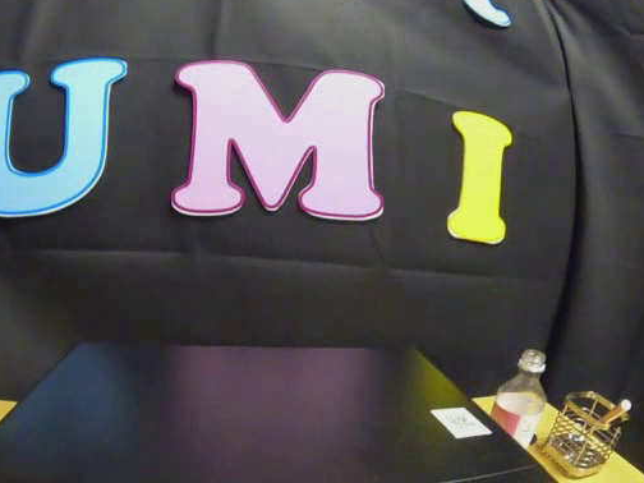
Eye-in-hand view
camera depth of the toaster oven at (x=247, y=424): 21.6 centimeters
depth reading for the point at (x=81, y=403): 21.5 centimeters
larger camera distance the small white sticker at (x=461, y=422) or the point at (x=41, y=180): The point at (x=41, y=180)
the point at (x=501, y=408) camera depth: 40.6 centimeters
the point at (x=291, y=270) camera range: 71.0 centimeters
